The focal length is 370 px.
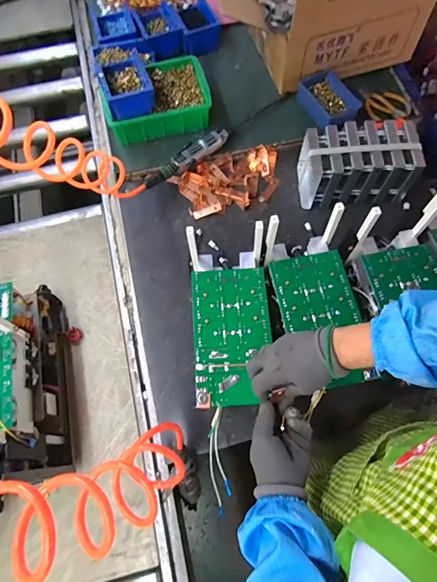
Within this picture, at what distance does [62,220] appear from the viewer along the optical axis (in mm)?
861

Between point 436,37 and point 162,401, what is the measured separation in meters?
2.16

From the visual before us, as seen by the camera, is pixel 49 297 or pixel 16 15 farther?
pixel 16 15

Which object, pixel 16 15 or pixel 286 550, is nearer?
pixel 286 550

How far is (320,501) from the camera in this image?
0.50 m

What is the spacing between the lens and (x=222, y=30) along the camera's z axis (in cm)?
102.2

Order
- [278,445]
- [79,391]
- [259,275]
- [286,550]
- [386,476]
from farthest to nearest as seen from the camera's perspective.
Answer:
1. [79,391]
2. [259,275]
3. [278,445]
4. [286,550]
5. [386,476]

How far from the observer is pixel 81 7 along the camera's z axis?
3.735 feet

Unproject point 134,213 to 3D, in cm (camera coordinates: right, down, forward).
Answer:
(-19.3, -17.7, 84.1)

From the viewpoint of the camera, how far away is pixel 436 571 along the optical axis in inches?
8.34

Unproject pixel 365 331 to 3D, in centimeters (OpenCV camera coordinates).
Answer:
(18.1, 5.0, 45.2)

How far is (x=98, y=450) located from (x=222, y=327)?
33.6 centimetres

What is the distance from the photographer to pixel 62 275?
0.80 metres

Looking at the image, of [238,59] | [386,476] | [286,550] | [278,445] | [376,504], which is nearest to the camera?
[376,504]

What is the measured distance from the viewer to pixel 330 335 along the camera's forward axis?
0.47 m

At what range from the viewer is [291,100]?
938 mm

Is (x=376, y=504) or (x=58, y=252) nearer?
(x=376, y=504)

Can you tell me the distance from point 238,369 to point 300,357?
127 mm

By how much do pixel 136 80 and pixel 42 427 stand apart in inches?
30.23

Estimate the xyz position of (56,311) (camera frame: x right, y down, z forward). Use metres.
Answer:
(-0.332, 0.043, 0.749)

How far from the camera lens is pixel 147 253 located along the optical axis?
802 millimetres

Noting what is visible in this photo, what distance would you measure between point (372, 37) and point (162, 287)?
0.77 meters

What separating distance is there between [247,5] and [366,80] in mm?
359
